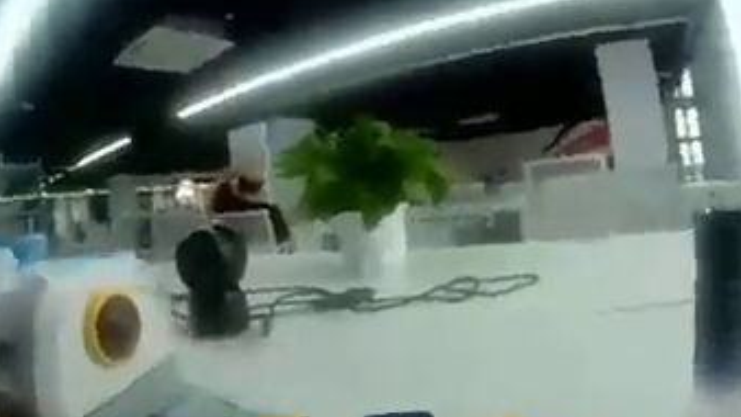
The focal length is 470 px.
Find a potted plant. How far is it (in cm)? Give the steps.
Pixel: (362, 172)
Endpoints: (327, 220), (428, 139)
Apparent size = sqrt((428 - 327)^2 + (220 - 139)^2) = 129 px
Real size: about 25.4 cm
Distance = focal length * real size / apparent size = 470 * 25.4 / 129 = 92.5 cm
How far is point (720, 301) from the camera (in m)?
0.207
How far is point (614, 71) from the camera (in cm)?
449.3
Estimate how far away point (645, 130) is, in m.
4.423
